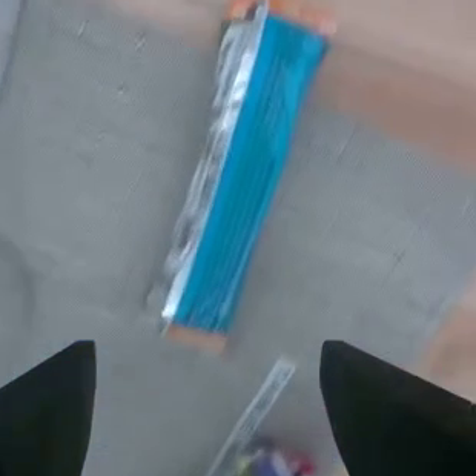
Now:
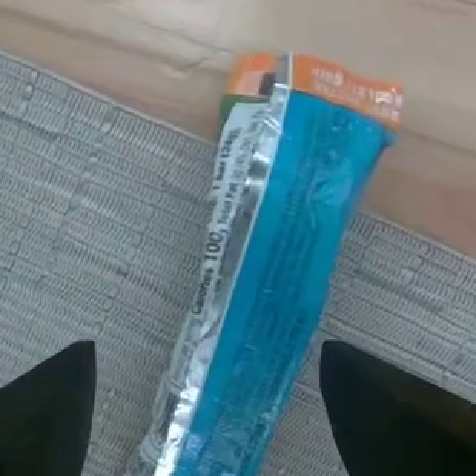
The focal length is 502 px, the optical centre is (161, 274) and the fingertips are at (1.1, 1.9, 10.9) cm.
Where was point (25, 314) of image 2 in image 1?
[82, 178]
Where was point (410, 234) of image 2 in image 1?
[343, 116]
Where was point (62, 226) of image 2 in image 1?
[109, 114]
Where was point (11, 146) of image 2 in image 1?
[75, 56]
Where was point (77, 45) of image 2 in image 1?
out of view
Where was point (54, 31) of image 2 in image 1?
out of view
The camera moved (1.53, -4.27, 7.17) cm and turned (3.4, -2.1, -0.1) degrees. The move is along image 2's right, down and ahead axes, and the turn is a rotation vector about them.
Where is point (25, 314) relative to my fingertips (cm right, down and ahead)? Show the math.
Match in image 1: (82, 178)
Lens distortion: small
With the camera's turn undone = (82, 178) rotated by (-3.4, 2.1, 0.1) degrees = (102, 209)
Parallax in y = 209 - 314 = -105 px
Pixels from centre = 209 - 274 = -65 px
Depth = (focal length · move down - pixels from centre · move ahead) / parallax = (502 · (-4.27) - (-65) · 7.17) / (-105) = (-2143.54 - (-466.05)) / (-105) = -1677.49 / (-105) = 16.0 cm
Right of the camera = (x - centre x) · depth / focal length = (25 - 161) · 16.0 / 502 = -4.3 cm
Down from the camera = (y - centre y) · depth / focal length = (314 - 274) · 16.0 / 502 = 1.3 cm
Offset = (right, down, depth) - fingertips = (-4.3, 1.3, 16.0) - (1.1, 1.9, 10.9) = (-5.4, -0.6, 5.1) cm
Would the fingertips close on that exact spot? no
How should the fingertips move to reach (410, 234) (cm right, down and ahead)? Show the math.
Match in image 1: (343, 116)
Lens distortion: small
With the camera's turn undone = (343, 116) rotated by (-3.4, 2.1, 0.1) degrees = (361, 147)
Parallax in y = 147 - 234 = -87 px
Pixels from centre = 147 - 274 = -127 px
Depth = (focal length · move down - pixels from centre · move ahead) / parallax = (502 · (-4.27) - (-127) · 7.17) / (-87) = (-2143.54 - (-910.59)) / (-87) = -1232.95 / (-87) = 14.2 cm
Right of the camera = (x - centre x) · depth / focal length = (410 - 161) · 14.2 / 502 = 7.0 cm
Down from the camera = (y - centre y) · depth / focal length = (234 - 274) · 14.2 / 502 = -1.1 cm
Offset = (right, down, depth) - fingertips = (7.0, -1.1, 14.2) - (1.1, 1.9, 10.9) = (5.9, -3.0, 3.3) cm
Would the fingertips close on that exact spot? no
